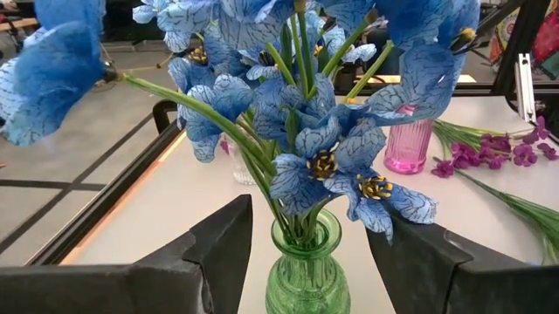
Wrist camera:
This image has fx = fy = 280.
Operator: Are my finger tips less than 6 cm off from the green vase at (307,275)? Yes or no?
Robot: No
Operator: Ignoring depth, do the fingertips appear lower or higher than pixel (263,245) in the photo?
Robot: Higher
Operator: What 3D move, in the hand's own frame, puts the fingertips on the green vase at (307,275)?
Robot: Right: 0.9 cm / down: 9.6 cm / forward: 7.1 cm
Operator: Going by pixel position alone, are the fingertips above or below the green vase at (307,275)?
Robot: Above
